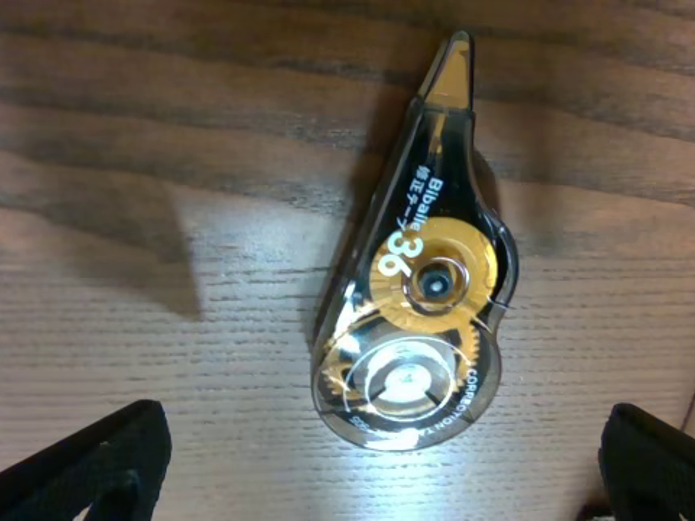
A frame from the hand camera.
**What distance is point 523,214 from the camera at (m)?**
0.110 m

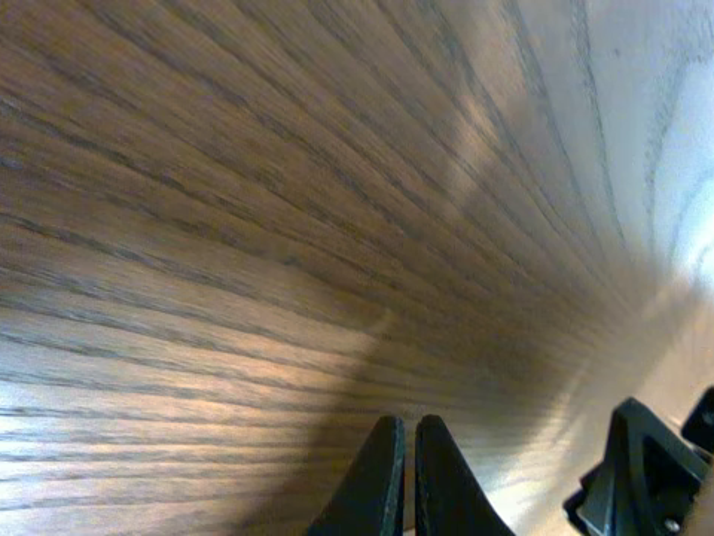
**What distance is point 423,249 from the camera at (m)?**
0.111 m

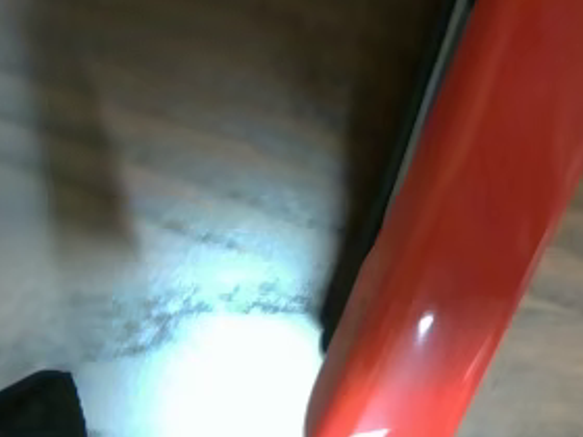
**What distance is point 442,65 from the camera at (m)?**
0.108 m

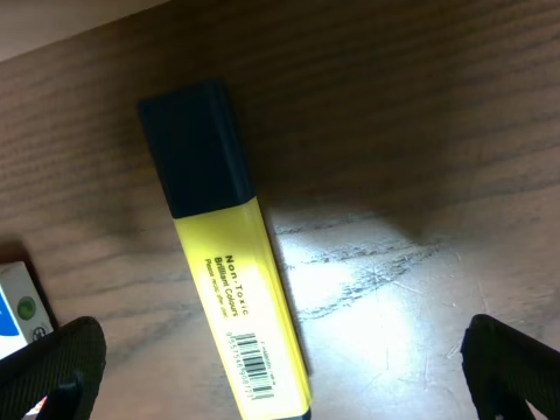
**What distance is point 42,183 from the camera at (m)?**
0.122 m

